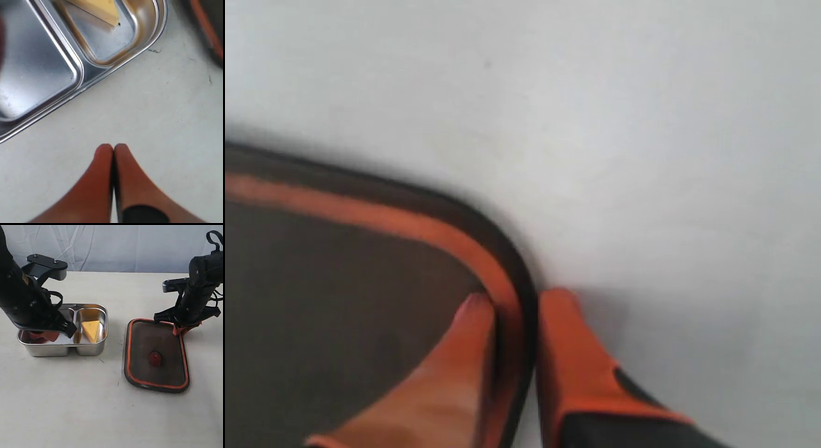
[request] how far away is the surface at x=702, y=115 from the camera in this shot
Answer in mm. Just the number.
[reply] 112
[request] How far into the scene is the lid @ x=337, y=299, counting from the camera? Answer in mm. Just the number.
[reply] 113
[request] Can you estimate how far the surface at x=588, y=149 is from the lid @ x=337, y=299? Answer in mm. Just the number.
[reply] 72
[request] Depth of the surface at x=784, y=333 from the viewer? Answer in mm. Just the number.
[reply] 125
